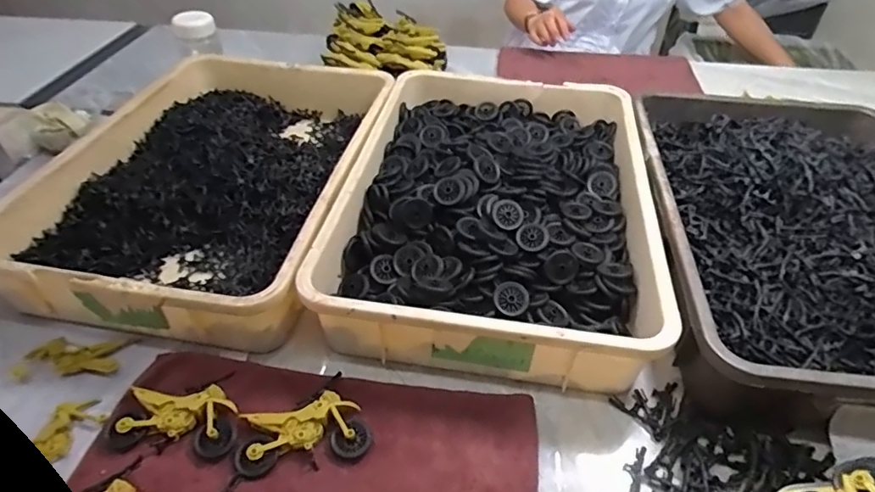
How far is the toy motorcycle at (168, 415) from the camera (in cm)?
49.5
